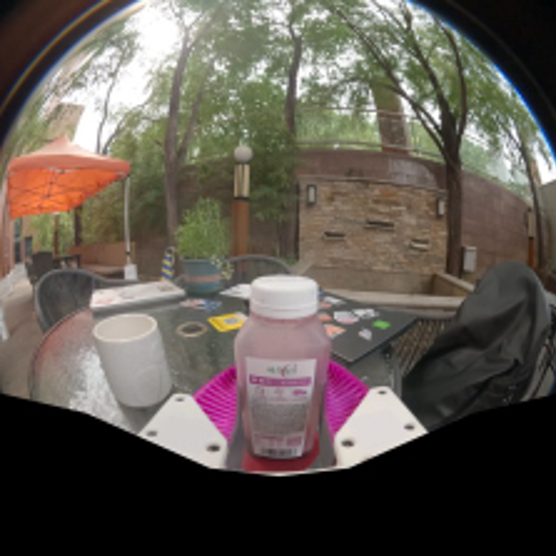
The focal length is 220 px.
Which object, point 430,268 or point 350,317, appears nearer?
point 350,317

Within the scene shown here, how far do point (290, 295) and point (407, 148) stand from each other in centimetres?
397.7

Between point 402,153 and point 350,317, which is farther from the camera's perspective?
point 402,153

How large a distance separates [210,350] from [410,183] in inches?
142.84

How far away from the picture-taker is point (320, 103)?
2.801 m

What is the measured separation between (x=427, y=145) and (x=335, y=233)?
8.011 feet

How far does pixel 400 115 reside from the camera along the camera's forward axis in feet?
8.242

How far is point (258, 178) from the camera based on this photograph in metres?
2.903

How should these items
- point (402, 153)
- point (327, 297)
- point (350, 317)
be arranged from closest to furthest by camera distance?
1. point (350, 317)
2. point (327, 297)
3. point (402, 153)

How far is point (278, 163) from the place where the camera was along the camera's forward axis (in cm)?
285.0

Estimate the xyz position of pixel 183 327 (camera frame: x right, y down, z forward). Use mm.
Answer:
(-205, 107, 431)

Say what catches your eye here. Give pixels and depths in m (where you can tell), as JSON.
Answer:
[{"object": "stone wall", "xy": [370, 225], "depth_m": 3.035}, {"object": "dark chair", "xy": [479, 350]}, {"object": "clear plastic bottle", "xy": [282, 370]}, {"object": "white cup", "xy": [130, 357], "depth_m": 0.186}, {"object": "orange canopy", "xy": [61, 175]}]

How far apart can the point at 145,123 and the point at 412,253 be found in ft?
17.142

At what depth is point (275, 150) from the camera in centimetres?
280.7

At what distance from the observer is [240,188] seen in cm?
253.8

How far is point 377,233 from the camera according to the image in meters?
3.029

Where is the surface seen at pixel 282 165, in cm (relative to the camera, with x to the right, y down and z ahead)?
(6.8, -161.5, 284.7)

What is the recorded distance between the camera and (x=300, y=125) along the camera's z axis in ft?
9.730
